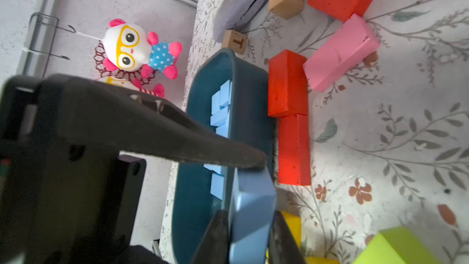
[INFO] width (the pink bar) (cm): 3.0
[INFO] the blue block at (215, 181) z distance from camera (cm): 32.0
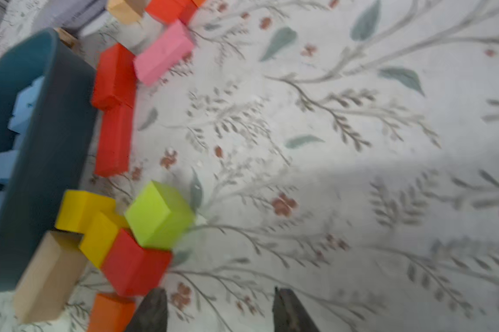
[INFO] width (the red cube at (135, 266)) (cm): 3.9
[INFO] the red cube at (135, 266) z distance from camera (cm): 18.3
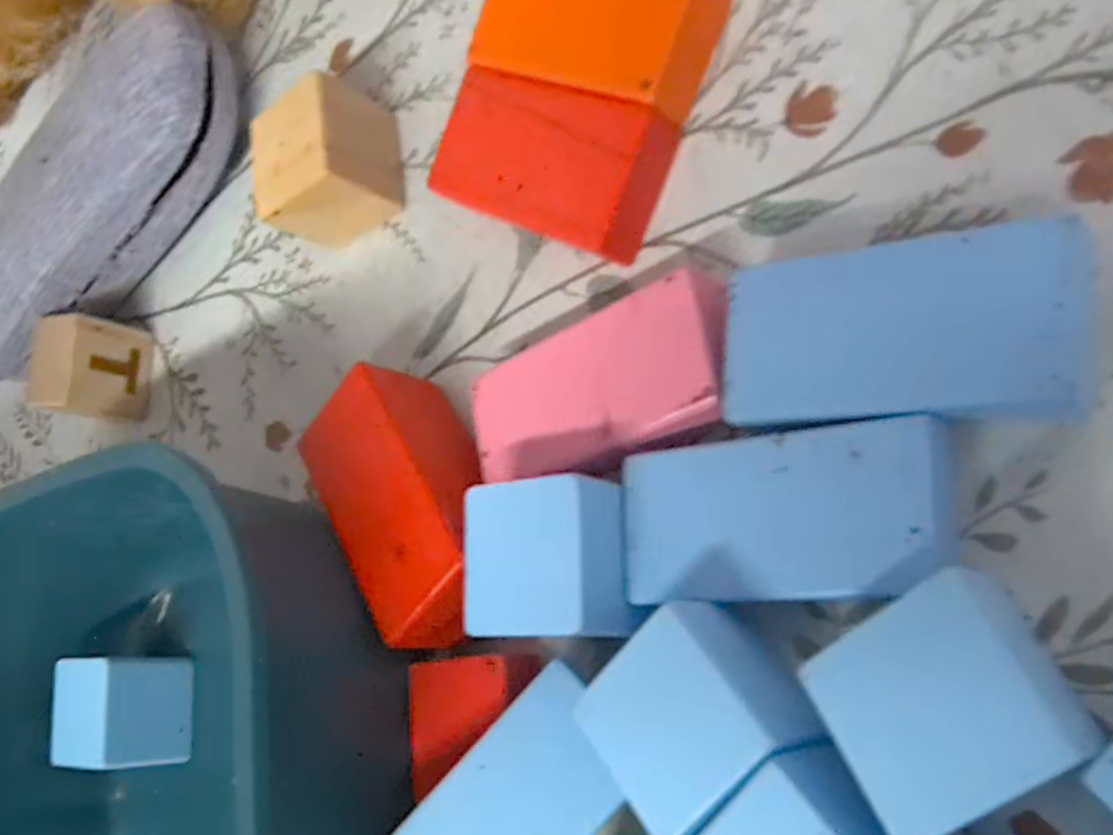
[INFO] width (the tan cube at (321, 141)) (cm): 4.0
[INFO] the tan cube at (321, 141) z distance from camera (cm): 25.3
